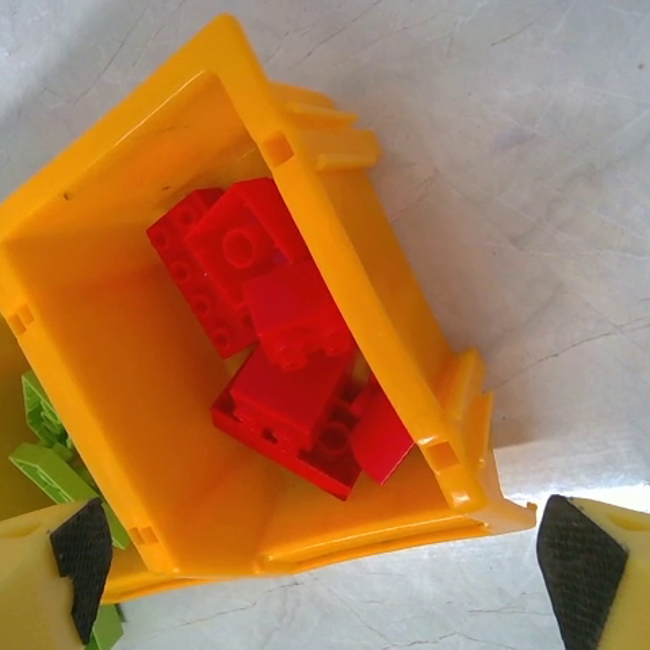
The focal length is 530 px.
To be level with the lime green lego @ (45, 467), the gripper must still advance 11.1 cm.
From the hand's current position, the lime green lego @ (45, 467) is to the left.
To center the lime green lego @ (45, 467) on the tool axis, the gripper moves 11.9 cm left and 8.4 cm down.
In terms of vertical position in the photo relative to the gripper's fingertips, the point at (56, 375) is further up.
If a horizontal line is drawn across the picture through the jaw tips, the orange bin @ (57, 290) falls above it.
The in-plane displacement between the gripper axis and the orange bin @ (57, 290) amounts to 9.3 cm left and 0.1 cm up.
